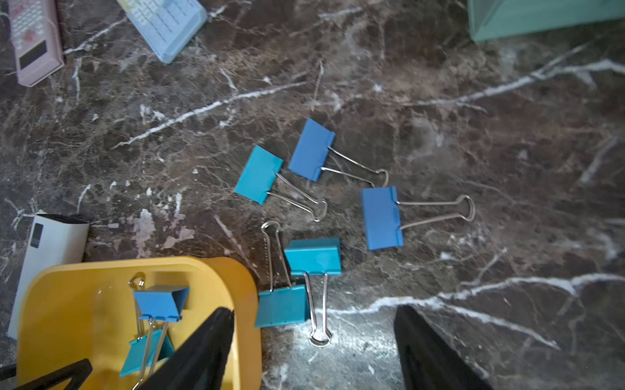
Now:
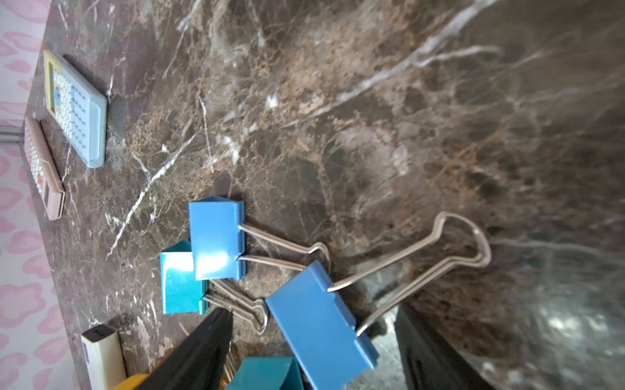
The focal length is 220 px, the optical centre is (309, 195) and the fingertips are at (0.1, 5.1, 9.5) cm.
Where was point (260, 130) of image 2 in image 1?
[364, 99]
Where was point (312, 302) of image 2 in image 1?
[382, 204]
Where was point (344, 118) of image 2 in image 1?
[417, 112]
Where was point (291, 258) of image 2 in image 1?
[358, 175]
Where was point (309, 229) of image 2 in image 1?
[377, 161]
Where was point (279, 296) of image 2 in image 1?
[366, 193]
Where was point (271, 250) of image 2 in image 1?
[344, 168]
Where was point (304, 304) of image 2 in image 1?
[378, 203]
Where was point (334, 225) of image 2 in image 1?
[394, 162]
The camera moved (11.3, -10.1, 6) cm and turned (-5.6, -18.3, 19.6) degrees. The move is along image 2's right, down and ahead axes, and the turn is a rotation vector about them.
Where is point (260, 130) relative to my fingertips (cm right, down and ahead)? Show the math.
Match in image 1: (364, 99)
Lens distortion: small
Corrected for the turn = (364, 99) rotated by (5.6, 18.3, -19.6) degrees = (404, 30)
Parallax in x = 404 - 260 = 144 px
Pixels from centre = 404 - 309 = 95 px
Depth = (focal length * move right - pixels from centre * move ahead) / parallax = (220 * 11.3 - 95 * 6) / 144 = (2486 - 570) / 144 = 1916 / 144 = 13.3 cm
Right of the camera: about -3.0 cm
Down from the camera: about -3.7 cm
From the fingertips = (right, down, depth) - fingertips = (-3.0, -3.7, 13.3) - (0.1, 5.1, 9.5) = (-3.1, -8.8, 3.8) cm
Between the fingers? no
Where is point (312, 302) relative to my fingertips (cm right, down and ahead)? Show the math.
Match in image 1: (382, 204)
Lens distortion: small
Corrected for the turn = (382, 204) rotated by (5.6, 18.3, -19.6) degrees = (467, 139)
Parallax in y = 139 - 302 = -163 px
Pixels from centre = 139 - 195 = -56 px
Depth = (focal length * move down - pixels from centre * move ahead) / parallax = (220 * (-10.1) - (-56) * 6) / (-163) = (-2222 - (-336)) / (-163) = -1886 / (-163) = 11.6 cm
Right of the camera: about 0.1 cm
Down from the camera: about 5.2 cm
From the fingertips = (right, down, depth) - fingertips = (0.1, 5.2, 11.6) - (0.1, 5.1, 9.5) = (0.0, 0.1, 2.1) cm
Between the fingers? no
